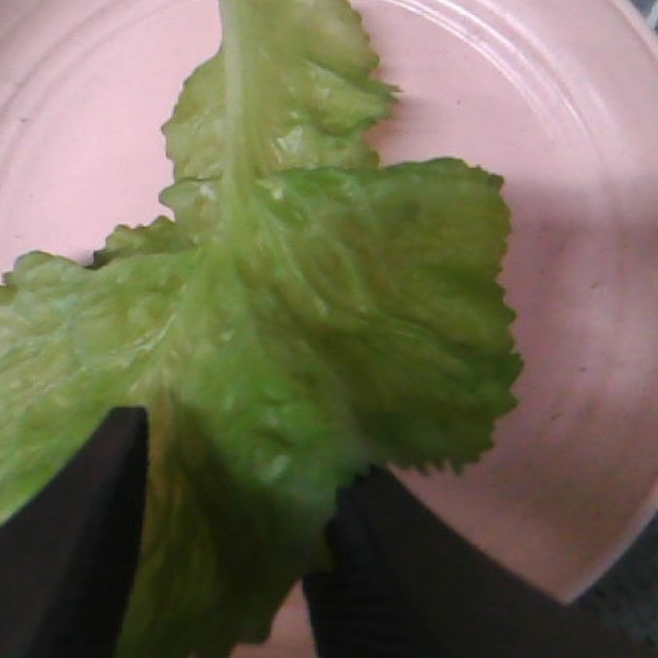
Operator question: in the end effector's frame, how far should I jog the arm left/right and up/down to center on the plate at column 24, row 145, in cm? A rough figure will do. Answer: 5 cm to the left, then 3 cm up
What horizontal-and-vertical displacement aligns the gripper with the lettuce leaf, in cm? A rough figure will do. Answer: 1 cm to the right, then 2 cm up
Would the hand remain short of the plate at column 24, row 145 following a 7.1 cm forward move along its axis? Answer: Yep
